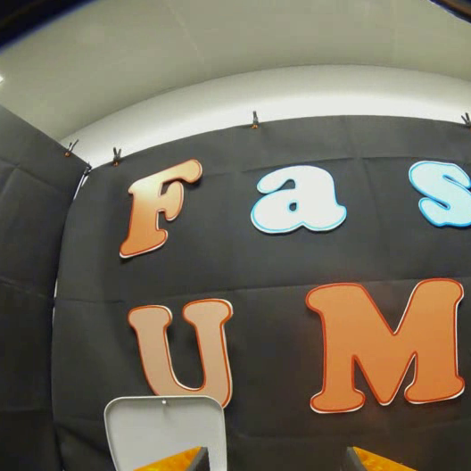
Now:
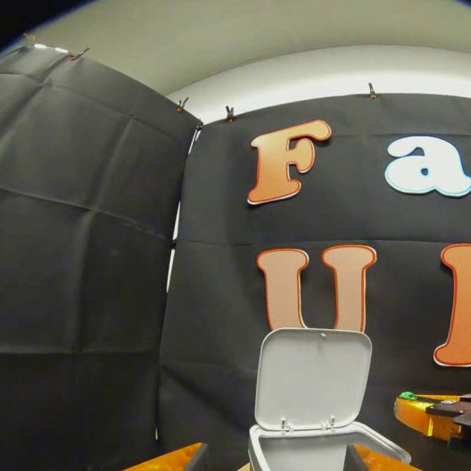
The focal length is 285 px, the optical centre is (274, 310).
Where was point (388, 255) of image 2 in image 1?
[249, 306]
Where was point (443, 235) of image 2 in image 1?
[310, 275]
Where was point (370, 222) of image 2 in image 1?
[232, 270]
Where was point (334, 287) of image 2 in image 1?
[197, 344]
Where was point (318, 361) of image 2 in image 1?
[166, 426]
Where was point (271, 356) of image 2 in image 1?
[116, 425]
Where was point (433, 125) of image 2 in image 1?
[311, 152]
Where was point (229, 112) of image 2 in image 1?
[116, 154]
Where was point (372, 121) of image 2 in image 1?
[247, 155]
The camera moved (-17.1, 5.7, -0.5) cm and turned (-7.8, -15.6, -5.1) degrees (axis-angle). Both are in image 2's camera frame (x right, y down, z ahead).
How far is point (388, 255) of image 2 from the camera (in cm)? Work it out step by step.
In image 1: (249, 306)
Lens distortion: too large to triangulate
Depth ≈ 72.6 cm
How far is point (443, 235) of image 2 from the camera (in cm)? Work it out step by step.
In image 1: (310, 275)
Lens distortion: too large to triangulate
Depth ≈ 66.0 cm
